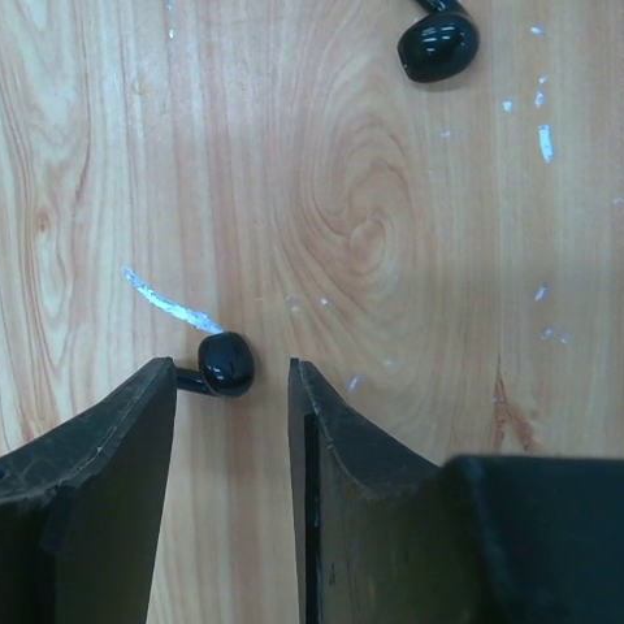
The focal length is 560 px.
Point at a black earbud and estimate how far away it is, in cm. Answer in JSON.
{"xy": [437, 44], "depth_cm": 13.0}
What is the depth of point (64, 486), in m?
0.070
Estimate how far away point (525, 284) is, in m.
0.146
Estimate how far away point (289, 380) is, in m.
0.149
